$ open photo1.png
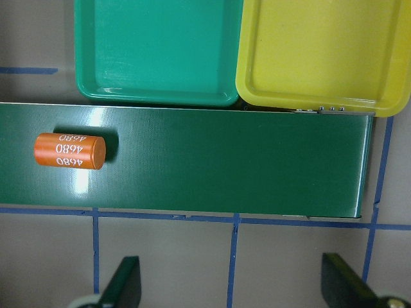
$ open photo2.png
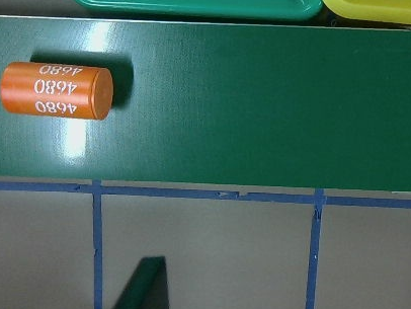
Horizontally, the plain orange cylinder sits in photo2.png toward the left.
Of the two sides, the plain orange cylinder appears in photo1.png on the left.
